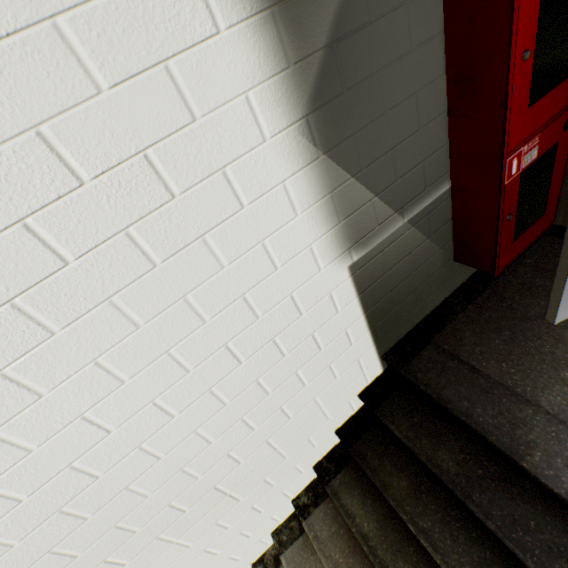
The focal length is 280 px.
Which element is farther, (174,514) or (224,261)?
(174,514)

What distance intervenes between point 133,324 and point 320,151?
1036 mm

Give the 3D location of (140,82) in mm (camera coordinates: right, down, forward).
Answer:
(-419, -590, 831)

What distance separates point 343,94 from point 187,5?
62cm

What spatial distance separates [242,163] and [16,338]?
3.16ft

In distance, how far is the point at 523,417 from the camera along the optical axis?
152 cm

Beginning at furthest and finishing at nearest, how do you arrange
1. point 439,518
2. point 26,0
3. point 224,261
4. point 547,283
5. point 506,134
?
point 547,283, point 439,518, point 506,134, point 224,261, point 26,0

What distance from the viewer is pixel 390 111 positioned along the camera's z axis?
130cm

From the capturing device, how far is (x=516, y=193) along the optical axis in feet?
5.19

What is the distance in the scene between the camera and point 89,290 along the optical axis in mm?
976

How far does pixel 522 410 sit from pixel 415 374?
553mm

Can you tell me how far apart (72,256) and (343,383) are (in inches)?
68.4

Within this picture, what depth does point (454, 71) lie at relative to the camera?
134 centimetres

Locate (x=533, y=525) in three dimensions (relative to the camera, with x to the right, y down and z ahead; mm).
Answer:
(1192, 1154, 1355)

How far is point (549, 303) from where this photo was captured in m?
1.72

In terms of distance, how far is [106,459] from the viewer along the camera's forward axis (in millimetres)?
1273

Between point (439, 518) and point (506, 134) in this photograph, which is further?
point (439, 518)

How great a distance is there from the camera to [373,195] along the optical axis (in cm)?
145

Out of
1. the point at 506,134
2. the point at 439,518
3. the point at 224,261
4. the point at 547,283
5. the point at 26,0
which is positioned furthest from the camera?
the point at 547,283

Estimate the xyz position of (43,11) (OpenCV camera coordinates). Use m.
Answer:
(-0.58, -0.66, 0.69)

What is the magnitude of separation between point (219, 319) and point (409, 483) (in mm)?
1620

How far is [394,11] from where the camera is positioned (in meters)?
1.13

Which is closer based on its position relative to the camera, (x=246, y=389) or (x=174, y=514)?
(x=246, y=389)
